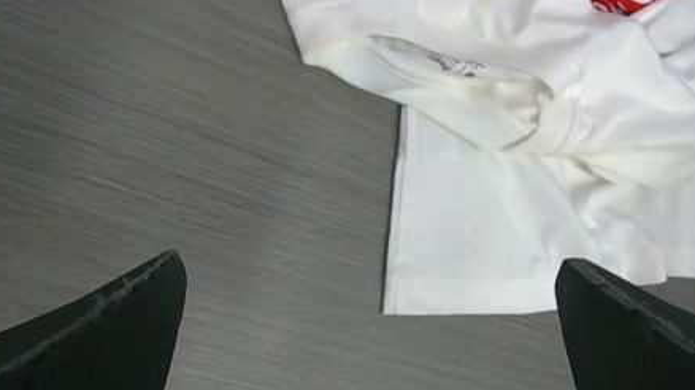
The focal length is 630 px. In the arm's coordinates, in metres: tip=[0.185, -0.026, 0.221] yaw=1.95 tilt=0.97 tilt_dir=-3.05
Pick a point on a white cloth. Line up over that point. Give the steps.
White cloth: pixel (605, 138)
Going straight down, the gripper lands at: (232, 237)
Gap right in the picture ≈ 0.231 m
Gap up in the picture ≈ 0.062 m
Picture right, in the arm's axes = (cos(yaw), sin(yaw)) = (cos(1.95), sin(1.95)) = (-0.370, 0.929)
Picture up, in the arm's axes = (-sin(yaw), cos(yaw)) = (-0.929, -0.370)
Move = gap right × picture right + gap up × picture up = 0.231 × (-0.370, 0.929) + 0.062 × (-0.929, -0.370) = (-0.143, 0.192) m
Goal = tip + move = (0.185, -0.026) + (-0.143, 0.192) = (0.042, 0.166) m
Length of the move = √((-0.143)² + 0.192²) = 0.239 m
Already lined up (within 0.02 m)? 0.239 ≥ 0.02, so no
